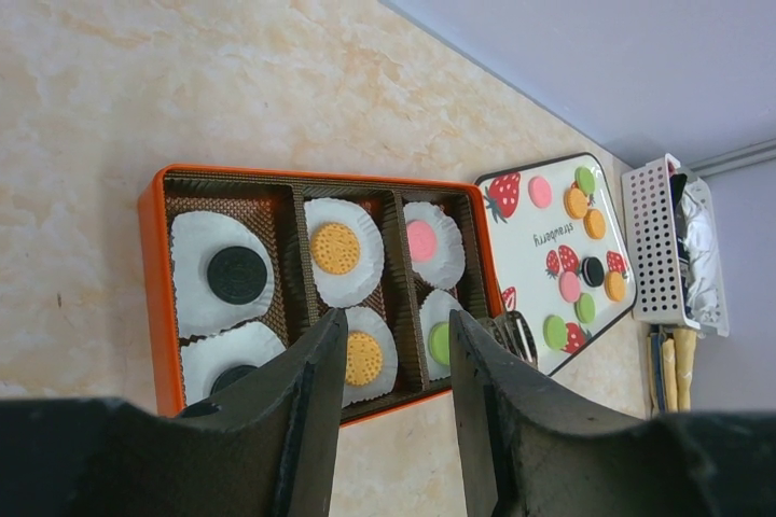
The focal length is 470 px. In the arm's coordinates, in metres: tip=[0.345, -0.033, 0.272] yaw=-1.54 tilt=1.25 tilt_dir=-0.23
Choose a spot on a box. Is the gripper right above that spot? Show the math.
Box: pixel (153, 280)
Where the gripper would land: (189, 361)
Gap right in the image ≈ -0.034 m
Gap up in the image ≈ 0.051 m
Image right, in the arm's axes = (cos(yaw), sin(yaw)) = (cos(-1.54), sin(-1.54)) = (0.031, -1.000)
Image up, in the arm's axes = (-sin(yaw), cos(yaw)) = (1.000, 0.031)
Move = gap right * image right + gap up * image up = -0.034 * (0.031, -1.000) + 0.051 * (1.000, 0.031) = (0.050, 0.036) m
Goal = tip + move = (0.345, -0.033) + (0.050, 0.036) = (0.395, 0.003) m
Distance to move = sqrt(0.050^2 + 0.036^2) = 0.062 m
Lined up (within 0.02 m)? 0.062 >= 0.02, so no
